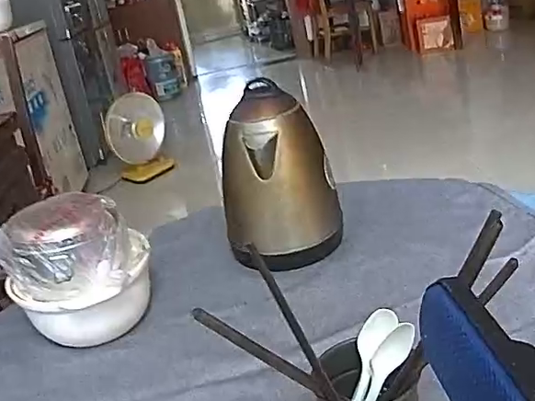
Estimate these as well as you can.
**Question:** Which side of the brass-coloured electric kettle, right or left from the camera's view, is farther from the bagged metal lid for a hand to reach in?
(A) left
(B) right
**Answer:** B

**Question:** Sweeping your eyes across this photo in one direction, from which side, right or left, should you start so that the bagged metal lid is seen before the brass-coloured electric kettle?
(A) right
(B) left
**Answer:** B

